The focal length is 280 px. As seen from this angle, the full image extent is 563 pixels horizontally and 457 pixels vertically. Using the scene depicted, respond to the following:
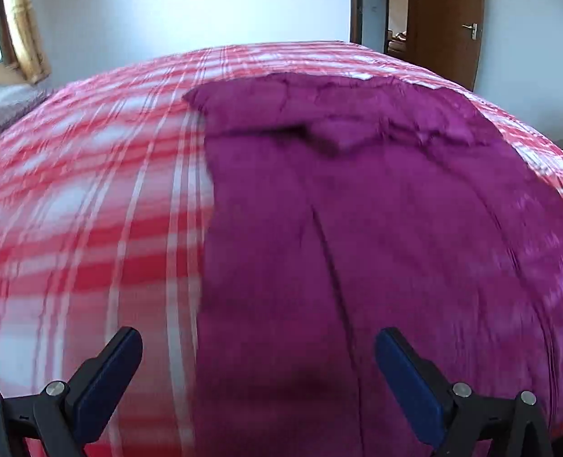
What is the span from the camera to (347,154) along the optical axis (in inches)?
8.97

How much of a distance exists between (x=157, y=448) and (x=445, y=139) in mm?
375

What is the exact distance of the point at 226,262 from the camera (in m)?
0.159

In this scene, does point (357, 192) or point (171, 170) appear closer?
point (357, 192)

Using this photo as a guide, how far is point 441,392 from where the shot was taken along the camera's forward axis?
0.063 metres

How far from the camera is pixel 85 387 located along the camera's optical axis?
0.190 feet

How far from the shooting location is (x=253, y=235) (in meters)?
0.170

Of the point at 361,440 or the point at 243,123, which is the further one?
the point at 243,123

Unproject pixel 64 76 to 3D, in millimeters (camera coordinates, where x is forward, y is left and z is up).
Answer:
(1543, 1772, 1346)

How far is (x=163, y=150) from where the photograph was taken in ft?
0.982

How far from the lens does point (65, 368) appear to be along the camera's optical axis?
11.3 centimetres

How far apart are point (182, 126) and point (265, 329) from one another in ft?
1.075

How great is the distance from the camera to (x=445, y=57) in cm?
189.1

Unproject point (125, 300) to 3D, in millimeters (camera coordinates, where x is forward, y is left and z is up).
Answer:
(151, 98, -45)

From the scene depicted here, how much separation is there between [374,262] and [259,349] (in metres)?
0.082

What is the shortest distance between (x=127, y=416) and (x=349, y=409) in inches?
4.40

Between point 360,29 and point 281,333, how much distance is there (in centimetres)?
457.3

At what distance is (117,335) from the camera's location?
3.45 inches

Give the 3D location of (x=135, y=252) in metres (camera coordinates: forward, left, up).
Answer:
(0.181, 0.105, -0.016)

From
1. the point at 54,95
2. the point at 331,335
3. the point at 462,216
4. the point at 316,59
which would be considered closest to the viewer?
the point at 331,335

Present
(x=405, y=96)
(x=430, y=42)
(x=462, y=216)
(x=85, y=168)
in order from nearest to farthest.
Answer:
(x=462, y=216) → (x=85, y=168) → (x=405, y=96) → (x=430, y=42)

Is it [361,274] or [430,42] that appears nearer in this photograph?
[361,274]

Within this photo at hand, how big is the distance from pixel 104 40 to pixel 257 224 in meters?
2.443
